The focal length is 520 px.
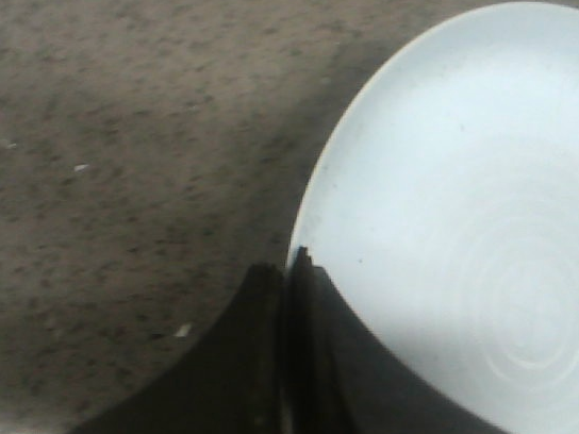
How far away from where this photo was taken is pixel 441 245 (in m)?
0.175

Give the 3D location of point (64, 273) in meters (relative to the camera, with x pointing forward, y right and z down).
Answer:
(0.164, -0.070, 0.017)

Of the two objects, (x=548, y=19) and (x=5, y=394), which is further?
(x=548, y=19)

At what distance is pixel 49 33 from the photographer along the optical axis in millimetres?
176

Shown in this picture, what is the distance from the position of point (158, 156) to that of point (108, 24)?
5.1 cm

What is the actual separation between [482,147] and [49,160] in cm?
14.5

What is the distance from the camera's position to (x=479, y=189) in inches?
7.04

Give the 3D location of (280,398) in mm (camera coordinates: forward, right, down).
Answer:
(84, -1, 28)

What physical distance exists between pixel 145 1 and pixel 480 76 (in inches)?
4.82

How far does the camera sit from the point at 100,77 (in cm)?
17.7

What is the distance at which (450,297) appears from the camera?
0.174 metres

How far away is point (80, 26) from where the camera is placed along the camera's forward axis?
0.587 ft

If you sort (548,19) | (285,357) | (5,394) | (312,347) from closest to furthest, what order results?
(312,347) → (285,357) → (5,394) → (548,19)

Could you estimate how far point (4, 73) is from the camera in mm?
170

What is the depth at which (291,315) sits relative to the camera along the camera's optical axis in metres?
0.119

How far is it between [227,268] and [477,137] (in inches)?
3.84

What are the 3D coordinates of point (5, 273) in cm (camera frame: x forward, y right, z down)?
(16.1, -8.6, 1.7)

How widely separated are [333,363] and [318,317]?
17 mm

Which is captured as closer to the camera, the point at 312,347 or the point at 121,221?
the point at 312,347

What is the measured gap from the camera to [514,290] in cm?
17.8

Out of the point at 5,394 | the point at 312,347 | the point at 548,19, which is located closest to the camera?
the point at 312,347

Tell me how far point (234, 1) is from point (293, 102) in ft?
0.149

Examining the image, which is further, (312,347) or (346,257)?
(346,257)
